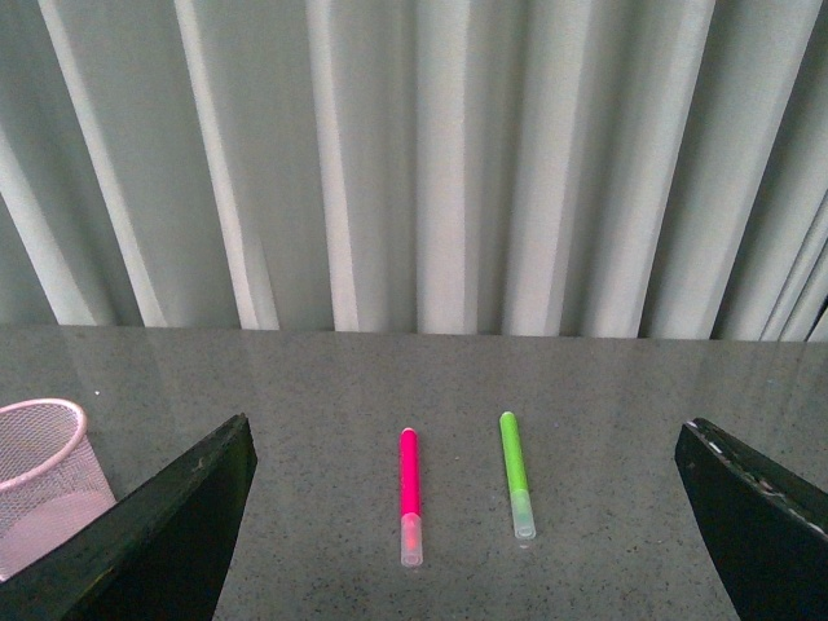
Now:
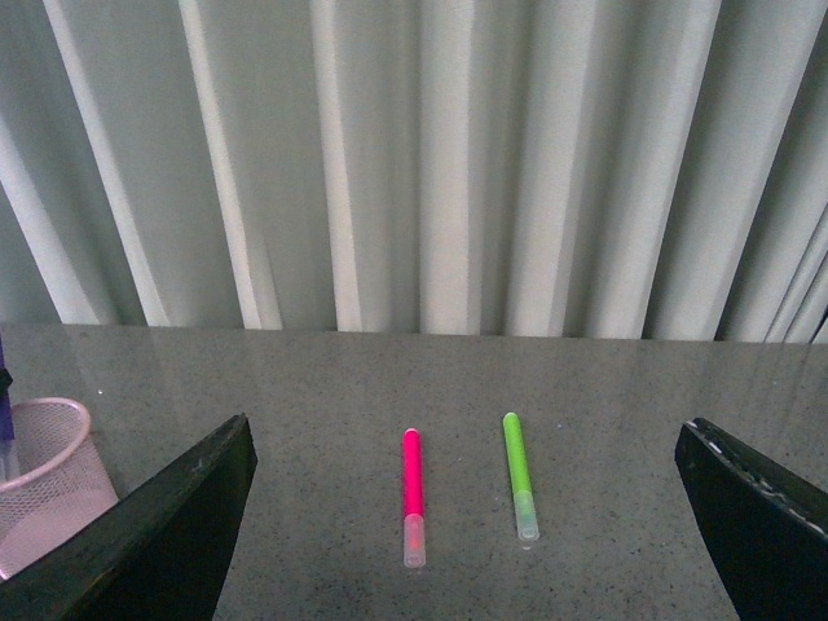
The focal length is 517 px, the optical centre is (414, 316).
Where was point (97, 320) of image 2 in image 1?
[94, 321]
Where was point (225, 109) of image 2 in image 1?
[221, 110]
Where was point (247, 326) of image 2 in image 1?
[244, 327]
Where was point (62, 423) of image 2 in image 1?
[59, 424]
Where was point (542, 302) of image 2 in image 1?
[539, 301]
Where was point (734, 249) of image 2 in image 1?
[729, 247]
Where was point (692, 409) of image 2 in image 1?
[688, 407]
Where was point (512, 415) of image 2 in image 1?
[509, 414]
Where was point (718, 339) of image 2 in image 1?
[714, 338]
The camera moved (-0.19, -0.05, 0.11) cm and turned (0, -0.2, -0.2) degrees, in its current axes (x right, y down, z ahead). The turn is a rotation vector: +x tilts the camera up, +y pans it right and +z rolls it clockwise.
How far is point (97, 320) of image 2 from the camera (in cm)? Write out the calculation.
In image 1: (94, 321)
Lens distortion: small
With the camera's turn undone = (94, 321) rotated by (0, 0.2, 0.2) degrees = (96, 320)
Shift in x = 96 - 97 = -1 px, too small to triangulate
Depth ~ 69.8 cm
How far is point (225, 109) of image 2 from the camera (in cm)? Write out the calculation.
In image 1: (221, 110)
Lens distortion: small
With the camera's turn undone = (221, 110) rotated by (0, 0.2, 0.2) degrees = (224, 110)
Shift in x = 224 - 225 = -1 px, too small to triangulate
Depth ~ 51.7 cm
